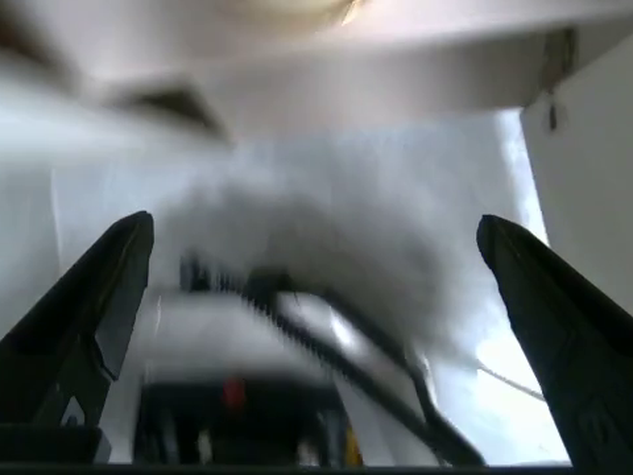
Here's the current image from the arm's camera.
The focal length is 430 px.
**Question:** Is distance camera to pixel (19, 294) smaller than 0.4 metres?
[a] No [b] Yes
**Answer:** a

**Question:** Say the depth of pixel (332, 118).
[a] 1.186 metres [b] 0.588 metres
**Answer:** b

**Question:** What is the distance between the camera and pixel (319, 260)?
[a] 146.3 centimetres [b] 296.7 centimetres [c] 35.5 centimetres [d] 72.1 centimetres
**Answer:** d

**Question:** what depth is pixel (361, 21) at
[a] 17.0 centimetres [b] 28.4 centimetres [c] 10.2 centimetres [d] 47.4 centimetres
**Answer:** b

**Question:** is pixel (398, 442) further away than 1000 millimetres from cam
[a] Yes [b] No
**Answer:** b

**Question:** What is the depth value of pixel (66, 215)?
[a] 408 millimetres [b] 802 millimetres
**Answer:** b

